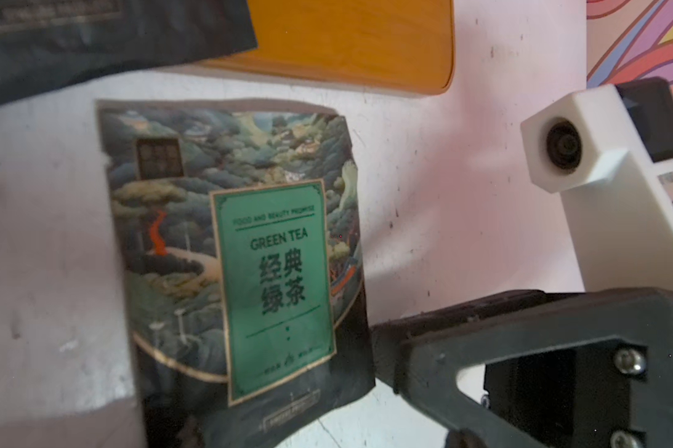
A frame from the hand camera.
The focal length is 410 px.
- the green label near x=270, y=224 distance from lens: 0.111 meters.
